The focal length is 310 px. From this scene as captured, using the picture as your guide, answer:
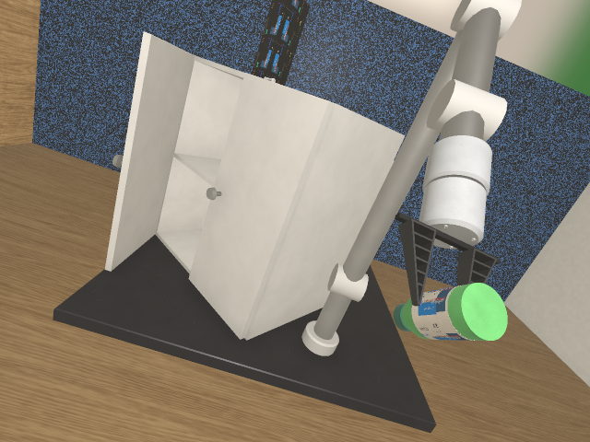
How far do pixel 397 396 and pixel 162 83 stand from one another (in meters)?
0.83

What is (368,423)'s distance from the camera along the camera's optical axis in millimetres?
1659

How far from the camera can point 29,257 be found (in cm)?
188.9

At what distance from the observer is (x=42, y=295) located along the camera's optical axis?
1675 millimetres

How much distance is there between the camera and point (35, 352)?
1.39 m

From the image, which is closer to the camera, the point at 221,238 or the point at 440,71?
the point at 440,71

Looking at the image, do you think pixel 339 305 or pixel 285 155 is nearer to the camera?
pixel 285 155

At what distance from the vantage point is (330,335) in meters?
0.70

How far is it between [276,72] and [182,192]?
1.419 feet

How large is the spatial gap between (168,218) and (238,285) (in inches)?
15.61

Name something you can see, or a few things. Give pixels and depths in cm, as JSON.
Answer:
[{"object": "box", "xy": [280, 39], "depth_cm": 69.2}, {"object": "bottle", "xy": [455, 314], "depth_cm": 24.5}]

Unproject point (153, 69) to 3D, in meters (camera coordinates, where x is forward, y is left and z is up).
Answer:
(0.585, 0.269, 0.289)

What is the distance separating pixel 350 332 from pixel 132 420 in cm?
107.8

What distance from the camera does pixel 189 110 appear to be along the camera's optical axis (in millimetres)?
803

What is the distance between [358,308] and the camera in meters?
0.94

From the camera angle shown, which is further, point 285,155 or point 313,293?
point 313,293

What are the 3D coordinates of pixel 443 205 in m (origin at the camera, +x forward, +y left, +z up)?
(0.315, -0.153, 0.016)

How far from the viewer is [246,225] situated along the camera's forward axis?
627mm
